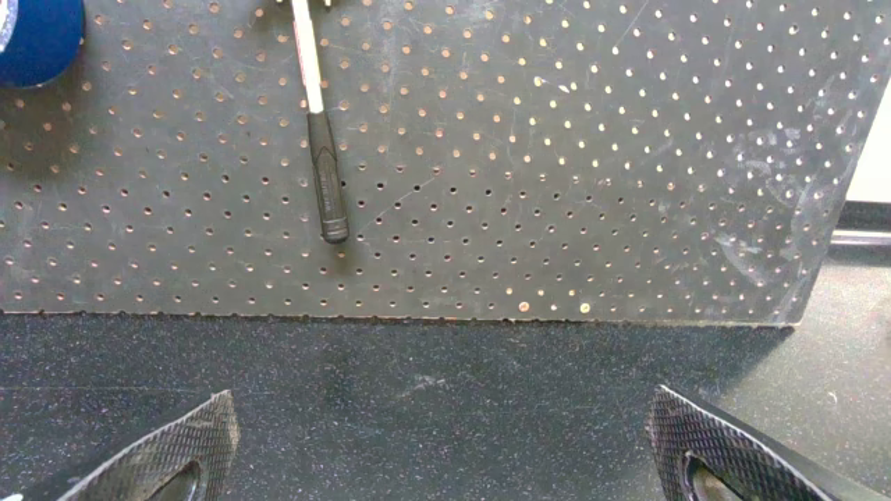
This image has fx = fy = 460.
### I want to know how far the pegboard seen at column 602, row 146 is from the camera. (in inches) Leave out the unit.
12.8

### Along the tool's pointing axis, how far past the tip is the blue tape roll seen at column 50, row 29 (inches)? Leave out the unit.
7.6

### Determine, in the wrist camera frame, whether the TCP must shift up or down to point straight at the blue tape roll seen at column 50, row 29.
up

